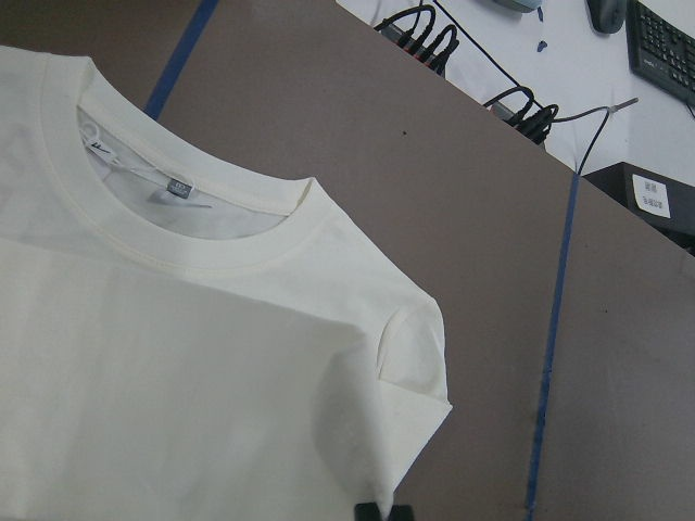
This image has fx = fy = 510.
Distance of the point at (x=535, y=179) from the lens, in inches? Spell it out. Twenty inches
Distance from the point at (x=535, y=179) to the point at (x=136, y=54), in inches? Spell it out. Fifteen inches
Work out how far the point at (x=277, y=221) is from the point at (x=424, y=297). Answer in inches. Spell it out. Five inches
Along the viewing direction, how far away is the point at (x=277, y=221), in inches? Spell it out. Fourteen inches
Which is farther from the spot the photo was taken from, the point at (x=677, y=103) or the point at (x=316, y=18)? The point at (x=677, y=103)
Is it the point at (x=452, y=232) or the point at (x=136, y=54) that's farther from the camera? The point at (x=452, y=232)
